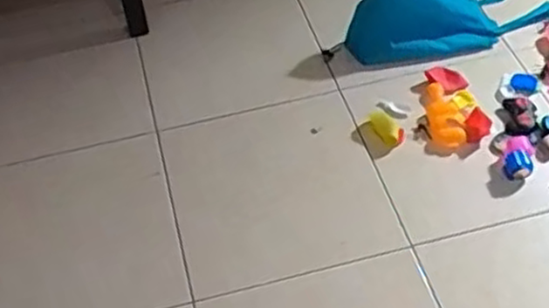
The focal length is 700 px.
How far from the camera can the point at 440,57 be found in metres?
1.605

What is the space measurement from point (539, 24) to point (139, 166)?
995mm

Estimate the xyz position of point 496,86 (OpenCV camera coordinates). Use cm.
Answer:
(48.1, -14.6, 153.1)

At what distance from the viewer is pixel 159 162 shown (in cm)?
147.1

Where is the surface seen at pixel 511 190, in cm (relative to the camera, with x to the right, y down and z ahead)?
(45.9, 7.1, 137.4)

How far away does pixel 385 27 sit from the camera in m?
1.577

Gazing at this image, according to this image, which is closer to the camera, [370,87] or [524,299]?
[524,299]

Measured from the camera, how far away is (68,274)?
1.291 metres

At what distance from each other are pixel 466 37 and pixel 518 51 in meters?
0.122

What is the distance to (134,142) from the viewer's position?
58.24 inches

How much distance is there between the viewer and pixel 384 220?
1.369 m

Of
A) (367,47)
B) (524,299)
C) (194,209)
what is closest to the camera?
(524,299)

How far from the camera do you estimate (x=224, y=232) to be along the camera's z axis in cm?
139.5

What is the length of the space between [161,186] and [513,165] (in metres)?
0.702

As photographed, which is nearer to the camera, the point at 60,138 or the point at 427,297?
the point at 427,297

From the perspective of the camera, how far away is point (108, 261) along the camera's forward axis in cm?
130.1

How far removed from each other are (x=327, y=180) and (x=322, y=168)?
2.7 cm

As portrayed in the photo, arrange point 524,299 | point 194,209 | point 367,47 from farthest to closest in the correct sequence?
point 367,47 > point 194,209 > point 524,299

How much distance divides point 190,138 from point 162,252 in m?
0.288

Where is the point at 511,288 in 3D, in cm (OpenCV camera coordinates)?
(41.9, 23.8, 126.6)

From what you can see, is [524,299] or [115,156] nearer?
[524,299]

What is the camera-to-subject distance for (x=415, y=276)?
1.285m

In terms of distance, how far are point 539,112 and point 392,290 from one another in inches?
20.57
